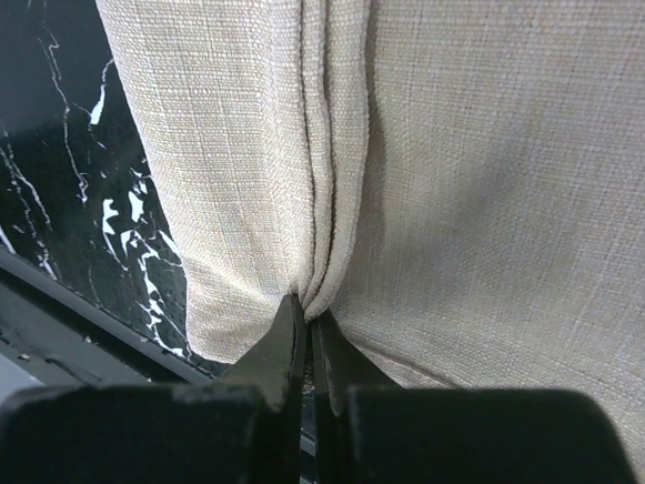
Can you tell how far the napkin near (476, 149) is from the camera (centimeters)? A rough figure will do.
9 centimeters
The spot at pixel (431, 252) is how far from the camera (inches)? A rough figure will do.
4 inches
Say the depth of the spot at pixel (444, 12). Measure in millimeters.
83 millimeters
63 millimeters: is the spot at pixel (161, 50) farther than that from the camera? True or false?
true
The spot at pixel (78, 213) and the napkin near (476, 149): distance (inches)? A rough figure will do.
7 inches
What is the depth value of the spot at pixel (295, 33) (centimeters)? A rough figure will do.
9 centimeters
